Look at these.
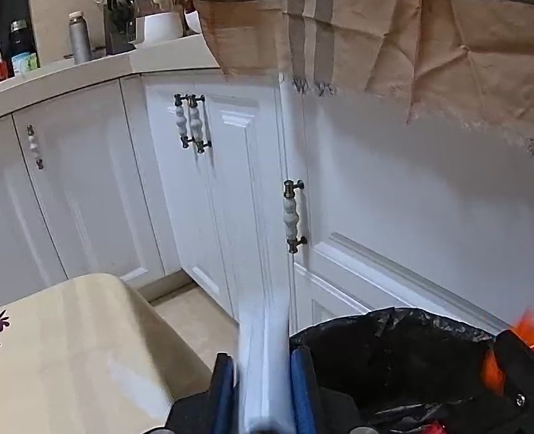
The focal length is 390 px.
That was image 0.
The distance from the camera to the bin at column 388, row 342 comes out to 318 mm.
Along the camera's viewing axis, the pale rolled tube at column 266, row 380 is 99 mm out.
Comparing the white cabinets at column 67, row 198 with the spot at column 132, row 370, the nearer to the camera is the spot at column 132, row 370.
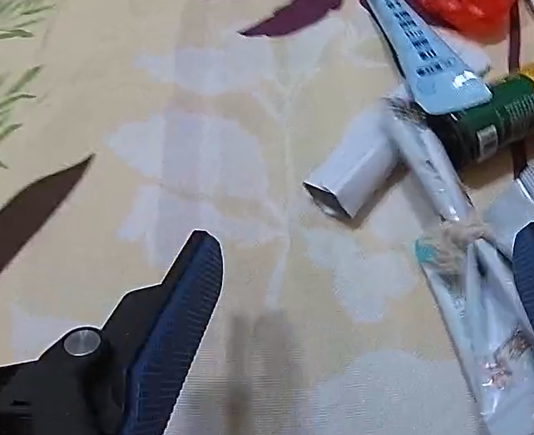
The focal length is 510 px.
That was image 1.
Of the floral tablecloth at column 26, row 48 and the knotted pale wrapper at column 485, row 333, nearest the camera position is the knotted pale wrapper.
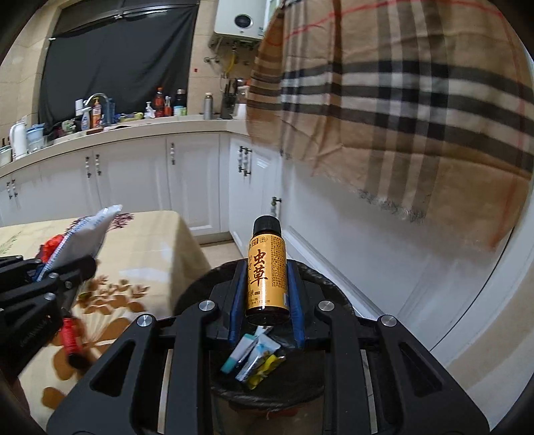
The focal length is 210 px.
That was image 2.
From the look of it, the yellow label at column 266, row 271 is 102 mm from the camera.
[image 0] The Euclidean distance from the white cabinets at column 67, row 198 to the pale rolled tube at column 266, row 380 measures 996 mm.
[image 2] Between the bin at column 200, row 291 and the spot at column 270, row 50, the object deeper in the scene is the spot at column 270, row 50.
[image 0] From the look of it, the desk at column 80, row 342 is 215 mm from the camera.
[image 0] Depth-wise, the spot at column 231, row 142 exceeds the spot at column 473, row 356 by 404 mm.
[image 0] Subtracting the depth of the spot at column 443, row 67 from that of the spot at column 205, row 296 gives 944 mm.
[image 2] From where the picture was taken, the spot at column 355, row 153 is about 279 mm away.
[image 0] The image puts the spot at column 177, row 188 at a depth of 998 mm.
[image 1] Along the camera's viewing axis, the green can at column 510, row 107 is 146 mm out.
